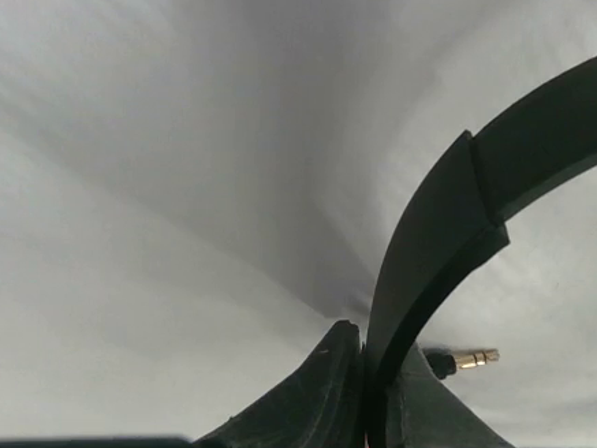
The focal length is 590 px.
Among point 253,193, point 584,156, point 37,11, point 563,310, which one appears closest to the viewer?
point 584,156

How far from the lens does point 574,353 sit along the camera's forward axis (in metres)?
0.168

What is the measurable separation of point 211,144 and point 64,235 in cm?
3.9

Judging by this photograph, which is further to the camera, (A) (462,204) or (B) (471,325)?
(B) (471,325)

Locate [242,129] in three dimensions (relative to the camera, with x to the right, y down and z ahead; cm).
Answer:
(-1.0, -1.8, 11.6)

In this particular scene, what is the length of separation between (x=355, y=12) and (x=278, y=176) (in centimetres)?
3.7

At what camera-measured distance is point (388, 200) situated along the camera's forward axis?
0.418ft

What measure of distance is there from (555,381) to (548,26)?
0.121 m

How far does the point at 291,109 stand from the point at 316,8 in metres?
0.019

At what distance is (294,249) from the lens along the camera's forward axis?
0.448ft

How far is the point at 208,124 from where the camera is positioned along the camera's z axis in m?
0.115

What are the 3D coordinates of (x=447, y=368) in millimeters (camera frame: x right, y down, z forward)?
(43, 42, 166)

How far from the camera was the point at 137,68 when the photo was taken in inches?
4.26

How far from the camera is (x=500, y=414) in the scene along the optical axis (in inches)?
7.46

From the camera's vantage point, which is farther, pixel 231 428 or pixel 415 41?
pixel 415 41

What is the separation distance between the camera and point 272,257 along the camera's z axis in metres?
0.138

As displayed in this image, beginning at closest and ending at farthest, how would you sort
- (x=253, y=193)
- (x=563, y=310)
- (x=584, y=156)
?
1. (x=584, y=156)
2. (x=253, y=193)
3. (x=563, y=310)

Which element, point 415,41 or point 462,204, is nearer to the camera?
point 462,204

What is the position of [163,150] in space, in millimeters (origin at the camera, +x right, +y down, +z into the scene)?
(-25, -14, 119)

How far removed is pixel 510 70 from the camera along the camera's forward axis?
4.23 inches

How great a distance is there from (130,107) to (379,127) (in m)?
0.045

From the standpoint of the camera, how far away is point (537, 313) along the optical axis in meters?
0.154

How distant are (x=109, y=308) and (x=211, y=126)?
57mm
